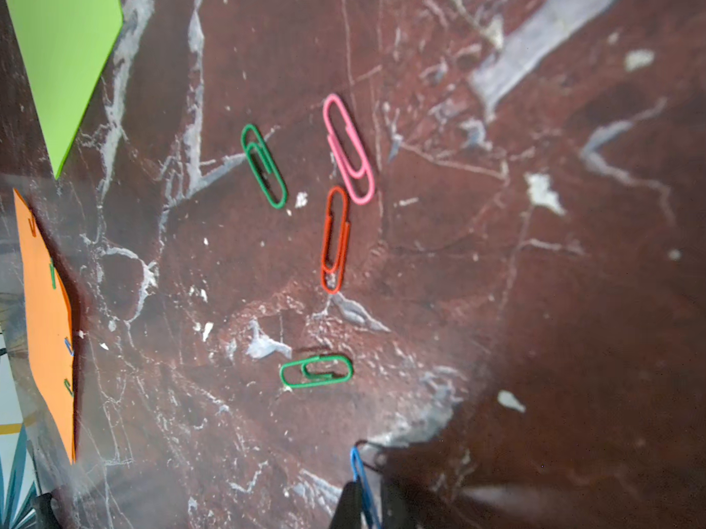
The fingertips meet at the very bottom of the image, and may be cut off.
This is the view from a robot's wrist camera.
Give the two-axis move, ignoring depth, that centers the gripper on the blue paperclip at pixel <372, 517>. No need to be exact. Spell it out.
one millimetre right, fourteen millimetres down

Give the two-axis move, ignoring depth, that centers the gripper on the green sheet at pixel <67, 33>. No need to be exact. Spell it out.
one hundred sixty-four millimetres left, one hundred twenty-six millimetres up

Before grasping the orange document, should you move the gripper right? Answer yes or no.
no

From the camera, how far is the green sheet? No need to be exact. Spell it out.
one hundred eighty-six millimetres

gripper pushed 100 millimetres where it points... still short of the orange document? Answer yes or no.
yes

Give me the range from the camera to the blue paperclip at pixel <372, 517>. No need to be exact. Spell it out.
one hundred five millimetres

